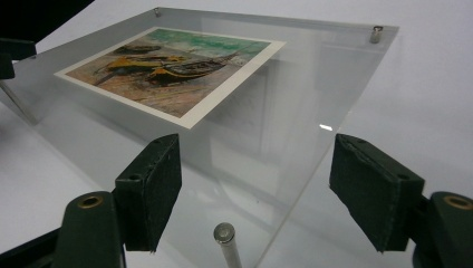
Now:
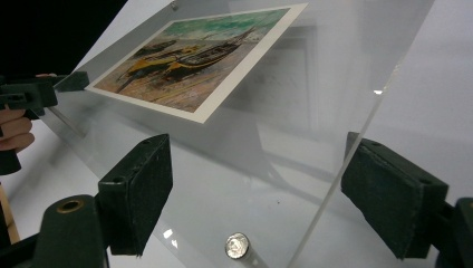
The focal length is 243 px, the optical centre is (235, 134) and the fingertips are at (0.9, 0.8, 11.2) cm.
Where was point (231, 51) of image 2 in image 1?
[216, 69]
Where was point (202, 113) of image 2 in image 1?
[189, 120]
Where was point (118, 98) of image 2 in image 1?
[97, 91]
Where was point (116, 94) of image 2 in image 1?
[94, 86]
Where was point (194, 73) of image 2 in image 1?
[180, 81]
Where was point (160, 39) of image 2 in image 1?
[143, 42]
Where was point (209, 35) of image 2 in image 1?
[194, 49]
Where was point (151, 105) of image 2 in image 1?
[134, 104]
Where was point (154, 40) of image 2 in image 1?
[137, 42]
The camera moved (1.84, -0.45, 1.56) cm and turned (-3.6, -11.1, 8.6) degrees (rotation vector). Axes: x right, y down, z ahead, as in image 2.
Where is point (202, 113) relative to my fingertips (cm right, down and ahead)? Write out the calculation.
Same point in image 1: (189, 120)
Lens distortion: small
Corrected for the turn = (189, 120) rotated by (3.6, 11.1, -8.6) degrees = (234, 108)
Shift in x = 234 − 202 = 32 px
Pixels from centre = 234 − 235 = -1 px
Depth = (focal length × move right − pixels from centre × move ahead) / shift = (243 × 1.84 − (-1) × 1.56) / 32 = (447.12 − (-1.56)) / 32 = 448.68 / 32 = 14.0 cm
Right of the camera = (x − centre x) × depth / focal length = (202 − 235) × 14.0 / 243 = -1.9 cm
Down from the camera = (y − centre y) × depth / focal length = (113 − 134) × 14.0 / 243 = -1.2 cm
Offset = (right, down, depth) − fingertips = (-1.9, -1.2, 14.0) − (0.9, 0.8, 11.2) = (-2.8, -2.0, 2.8) cm
If I closed now, would that point be between the fingertips? no
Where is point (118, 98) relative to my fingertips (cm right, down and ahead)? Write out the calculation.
Same point in image 1: (97, 91)
Lens distortion: small
Corrected for the turn = (97, 91) rotated by (3.6, 11.1, -8.6) degrees = (147, 96)
Shift in x = 147 − 118 = 29 px
Pixels from centre = 147 − 235 = -88 px
Depth = (focal length × move right − pixels from centre × move ahead) / shift = (243 × 1.84 − (-88) × 1.56) / 29 = (447.12 − (-137.28)) / 29 = 584.4 / 29 = 20.2 cm
Right of the camera = (x − centre x) × depth / focal length = (118 − 235) × 20.2 / 243 = -9.7 cm
Down from the camera = (y − centre y) × depth / focal length = (98 − 134) × 20.2 / 243 = -3.0 cm
Offset = (right, down, depth) − fingertips = (-9.7, -3.0, 20.2) − (0.9, 0.8, 11.2) = (-10.6, -3.8, 9.0) cm
If I closed now, would that point be between the fingertips? no
